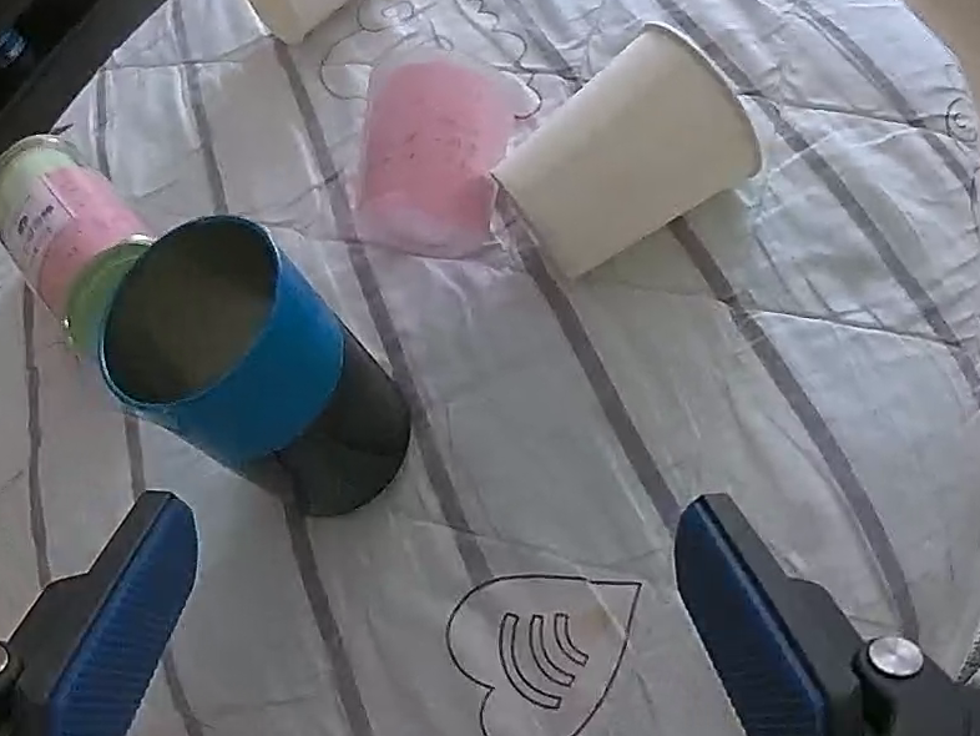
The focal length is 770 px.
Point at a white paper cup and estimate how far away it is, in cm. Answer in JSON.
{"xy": [656, 136], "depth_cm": 26.3}
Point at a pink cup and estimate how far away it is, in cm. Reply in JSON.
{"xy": [441, 114], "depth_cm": 29.6}
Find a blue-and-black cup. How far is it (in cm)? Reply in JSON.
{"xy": [212, 293], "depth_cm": 23.0}
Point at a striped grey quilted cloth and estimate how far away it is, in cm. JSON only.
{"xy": [455, 694], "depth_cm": 23.6}
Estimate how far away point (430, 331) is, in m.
0.310
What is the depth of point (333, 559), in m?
0.274
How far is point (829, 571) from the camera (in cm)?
21.8
